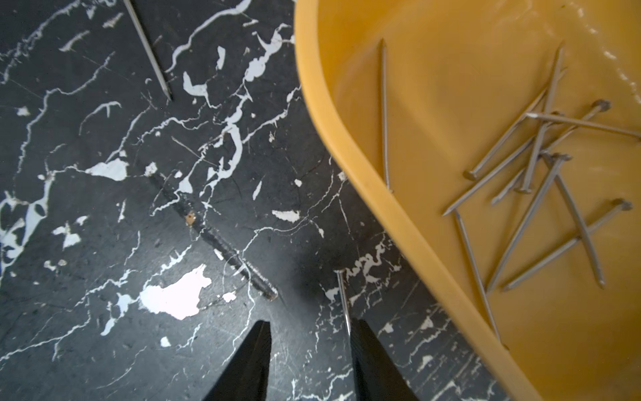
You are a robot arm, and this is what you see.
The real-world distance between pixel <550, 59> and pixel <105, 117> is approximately 240 millimeters.
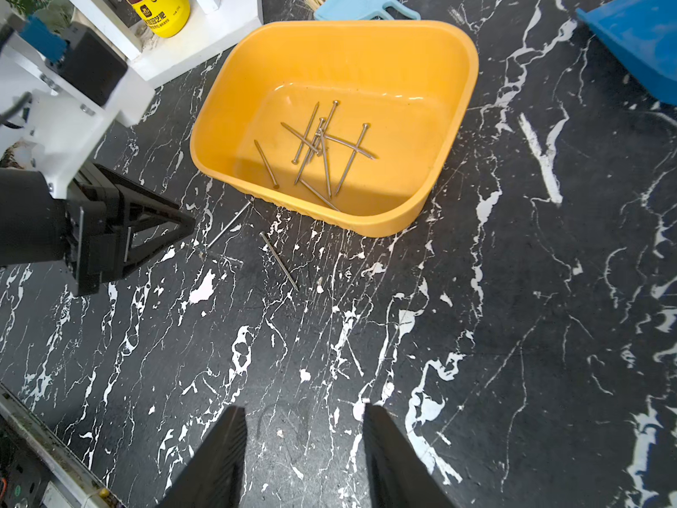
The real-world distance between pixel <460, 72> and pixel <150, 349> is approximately 397 millimeters.
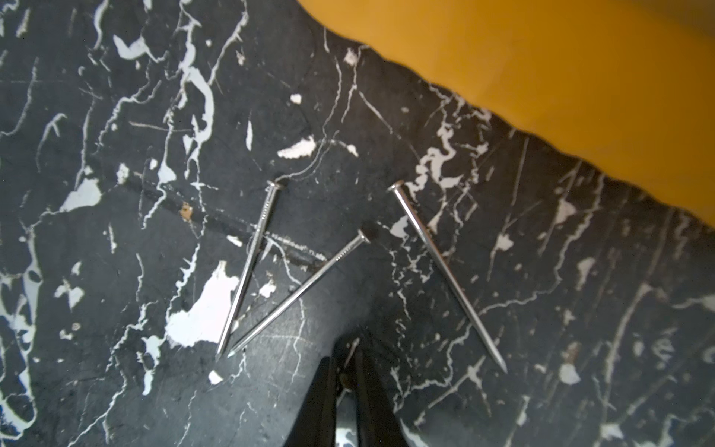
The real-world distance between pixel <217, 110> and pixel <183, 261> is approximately 60 millimeters.
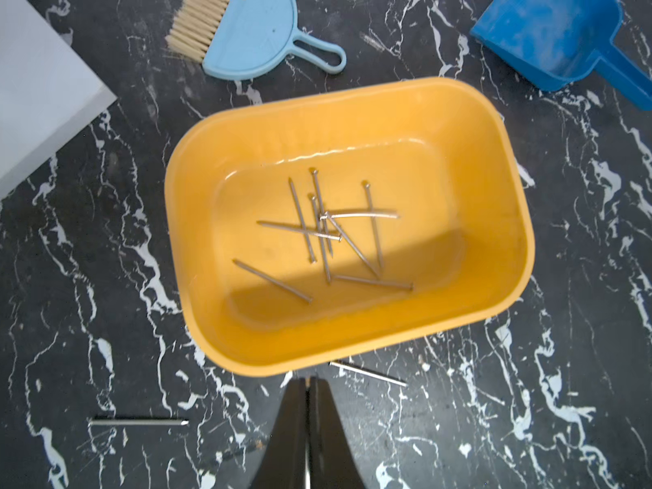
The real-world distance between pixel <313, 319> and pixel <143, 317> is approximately 141 millimeters.
